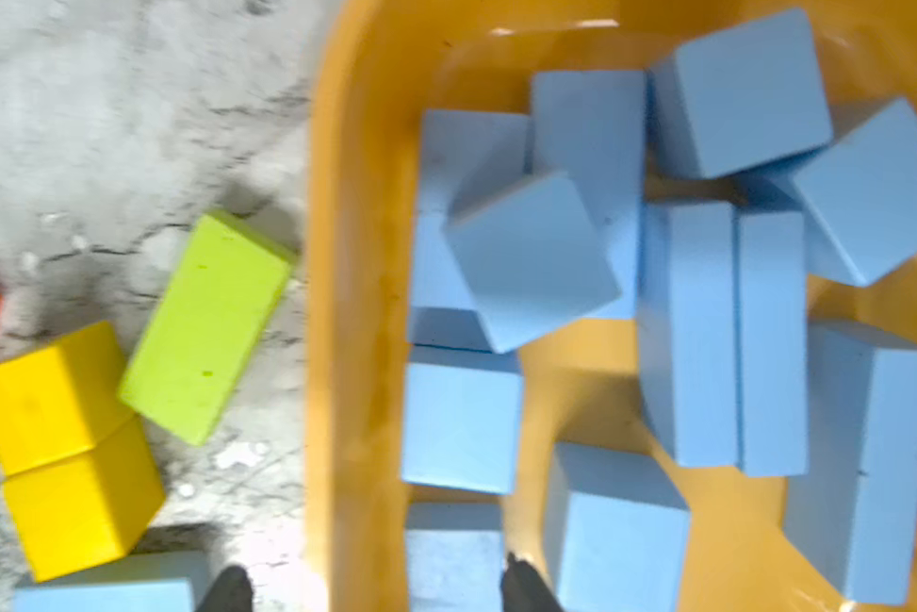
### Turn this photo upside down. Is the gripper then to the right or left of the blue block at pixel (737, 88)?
right

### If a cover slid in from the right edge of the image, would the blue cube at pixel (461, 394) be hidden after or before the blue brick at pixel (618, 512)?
after

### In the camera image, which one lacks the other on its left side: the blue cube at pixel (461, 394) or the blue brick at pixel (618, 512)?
the blue cube

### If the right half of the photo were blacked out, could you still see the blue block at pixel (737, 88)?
no

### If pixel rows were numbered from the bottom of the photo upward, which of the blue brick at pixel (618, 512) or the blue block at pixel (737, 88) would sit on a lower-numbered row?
the blue brick

